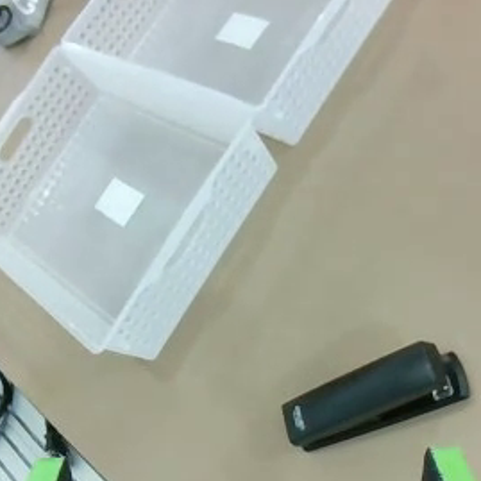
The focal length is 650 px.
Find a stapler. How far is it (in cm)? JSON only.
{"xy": [376, 396], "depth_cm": 38.4}
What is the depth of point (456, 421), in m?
0.401
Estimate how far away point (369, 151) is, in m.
0.498
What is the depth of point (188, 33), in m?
0.647
